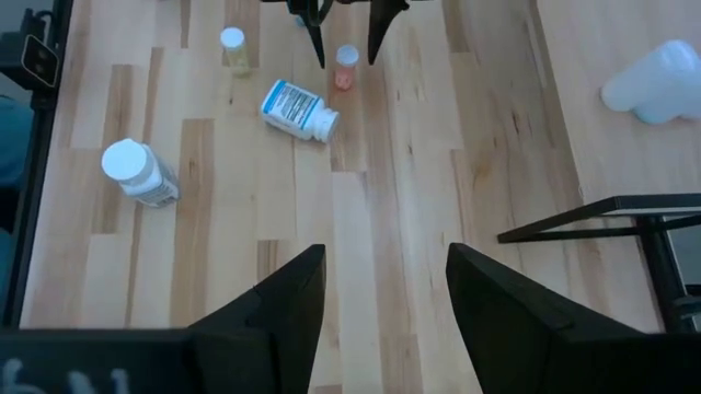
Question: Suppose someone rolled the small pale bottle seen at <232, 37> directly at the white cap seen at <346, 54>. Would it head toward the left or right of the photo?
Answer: Right.

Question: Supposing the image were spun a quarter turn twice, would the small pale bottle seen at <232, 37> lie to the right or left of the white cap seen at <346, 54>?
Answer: Right.

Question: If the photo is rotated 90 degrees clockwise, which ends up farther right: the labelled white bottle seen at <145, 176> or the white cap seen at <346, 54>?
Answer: The white cap.

